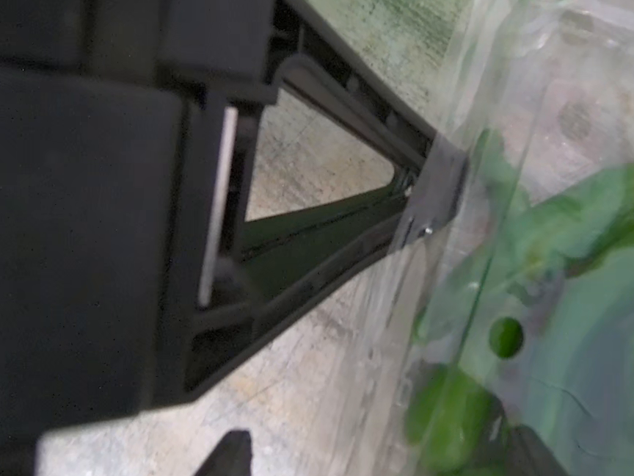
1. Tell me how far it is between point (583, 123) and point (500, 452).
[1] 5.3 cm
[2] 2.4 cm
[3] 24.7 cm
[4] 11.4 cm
4
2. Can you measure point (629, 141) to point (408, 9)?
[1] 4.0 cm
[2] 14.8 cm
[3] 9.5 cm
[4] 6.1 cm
3
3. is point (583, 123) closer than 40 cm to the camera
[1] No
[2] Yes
2
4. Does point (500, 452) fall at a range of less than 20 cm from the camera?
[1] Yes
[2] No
1
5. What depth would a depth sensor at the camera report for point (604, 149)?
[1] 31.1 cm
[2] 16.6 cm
2
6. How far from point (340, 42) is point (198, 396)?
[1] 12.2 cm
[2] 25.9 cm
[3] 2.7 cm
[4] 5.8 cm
4
